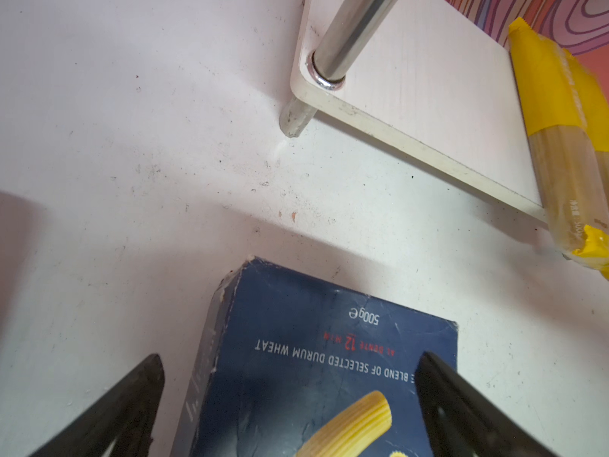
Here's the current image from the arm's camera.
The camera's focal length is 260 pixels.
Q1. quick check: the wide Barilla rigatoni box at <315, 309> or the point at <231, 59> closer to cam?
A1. Of the point at <231, 59> and the wide Barilla rigatoni box at <315, 309>, the one nearer the lens is the wide Barilla rigatoni box at <315, 309>.

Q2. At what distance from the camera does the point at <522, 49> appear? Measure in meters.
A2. Seen from the camera, the point at <522, 49> lies at a depth of 0.320 m.

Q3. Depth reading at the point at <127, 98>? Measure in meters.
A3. The distance between the lens and the point at <127, 98> is 0.176 m.

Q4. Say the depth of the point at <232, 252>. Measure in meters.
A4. The distance from the camera to the point at <232, 252> is 0.186 m.

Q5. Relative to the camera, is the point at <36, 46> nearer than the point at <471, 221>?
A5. yes

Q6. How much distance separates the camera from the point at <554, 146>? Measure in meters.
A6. The point at <554, 146> appears at a camera distance of 0.279 m.

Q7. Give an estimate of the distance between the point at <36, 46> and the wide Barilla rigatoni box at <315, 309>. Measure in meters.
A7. The distance of the point at <36, 46> from the wide Barilla rigatoni box at <315, 309> is about 0.240 m.

